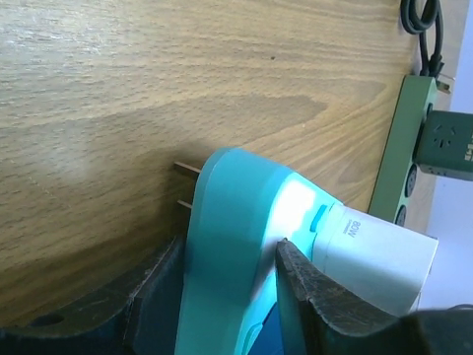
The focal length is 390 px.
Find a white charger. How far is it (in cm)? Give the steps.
Position in the image: (375, 257)
Endpoints: (314, 240), (424, 281)
Size in the image = sqrt((424 - 314)^2 + (281 - 240)^2) = 117 px
Actual size ≈ 5.5 cm
Depth = focal length * actual size / size in the image = 390 * 5.5 / 117 = 18.3 cm
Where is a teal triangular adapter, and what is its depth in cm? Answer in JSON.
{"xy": [234, 257], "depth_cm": 13.8}
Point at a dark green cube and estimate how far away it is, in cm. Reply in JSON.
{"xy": [454, 144], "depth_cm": 36.9}
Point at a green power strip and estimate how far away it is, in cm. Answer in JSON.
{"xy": [400, 158], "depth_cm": 39.7}
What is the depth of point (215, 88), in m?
0.168
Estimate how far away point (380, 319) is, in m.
0.072
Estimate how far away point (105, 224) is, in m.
0.136
